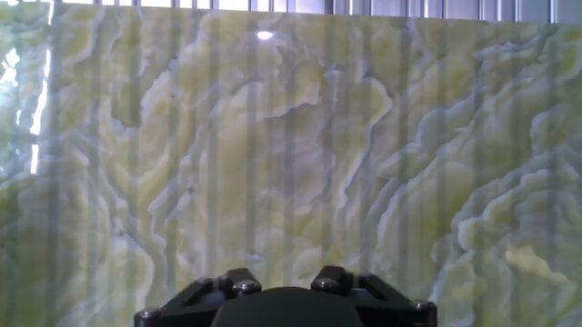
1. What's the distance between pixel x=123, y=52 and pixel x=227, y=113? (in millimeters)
Looks like 122 millimeters.
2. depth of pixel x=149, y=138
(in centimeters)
That's 42.1 centimeters.
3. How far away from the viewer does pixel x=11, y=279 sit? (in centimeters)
Roughly 41.3 centimeters.
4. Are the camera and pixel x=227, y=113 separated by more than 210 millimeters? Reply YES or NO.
YES
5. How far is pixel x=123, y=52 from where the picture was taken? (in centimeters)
Roughly 42.1 centimeters from the viewpoint.
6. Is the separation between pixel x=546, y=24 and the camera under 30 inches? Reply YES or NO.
YES
